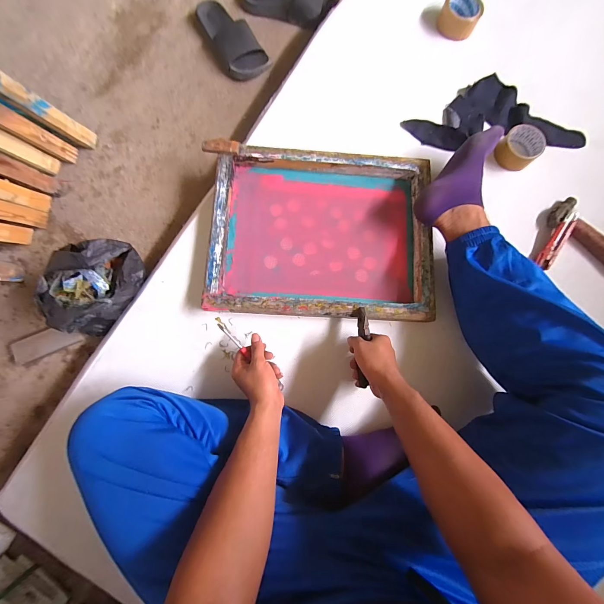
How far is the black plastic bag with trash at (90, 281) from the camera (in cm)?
58.3
